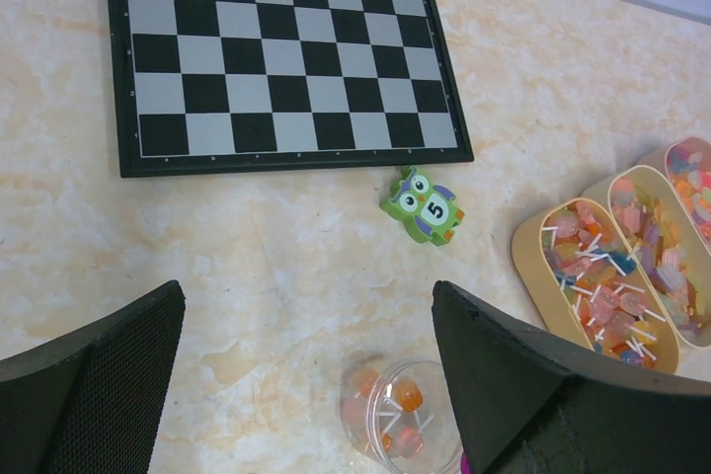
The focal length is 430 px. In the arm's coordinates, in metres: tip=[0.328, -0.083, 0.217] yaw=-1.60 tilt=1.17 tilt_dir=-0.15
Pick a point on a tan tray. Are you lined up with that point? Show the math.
Tan tray: at (552, 305)
Spot straight below the gripper: (235, 331)
Offset right in the picture ≈ 0.286 m
Offset up in the picture ≈ 0.026 m
Picture right, in the arm's axes = (cos(yaw), sin(yaw)) = (cos(-1.60), sin(-1.60)) = (-0.029, -1.000)
Picture up, in the arm's axes = (-sin(yaw), cos(yaw)) = (1.000, -0.029)
Move = offset right × picture right + offset up × picture up = 0.286 × (-0.029, -1.000) + 0.026 × (1.000, -0.029) = (0.018, -0.287) m
Target = tip + move = (0.328, -0.083) + (0.018, -0.287) = (0.346, -0.370) m
Distance to move = √(0.018² + (-0.287)²) = 0.288 m
Lined up (within 0.02 m)? 0.288 ≥ 0.02, so no
